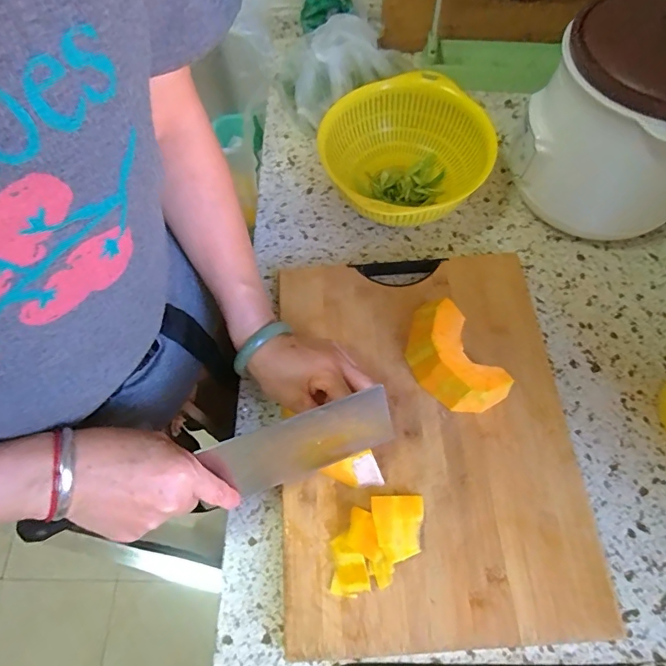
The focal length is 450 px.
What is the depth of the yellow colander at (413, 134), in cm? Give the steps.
Endpoints: (317, 149), (498, 149)
True span ≈ 23.7 cm
Span in pixels = 498 − 317 = 181 px
Distance from the camera = focal length × true span ÷ span in pixels = 450 × 23.7 ÷ 181 = 58.9 cm
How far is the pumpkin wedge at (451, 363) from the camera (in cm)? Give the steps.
Endpoints: (416, 310), (491, 407)
True span ≈ 13.0 cm
Span in pixels = √((491 − 416)² + (407 − 310)²) = 123 px
Distance from the camera = focal length × true span ÷ span in pixels = 450 × 13.0 ÷ 123 = 47.6 cm
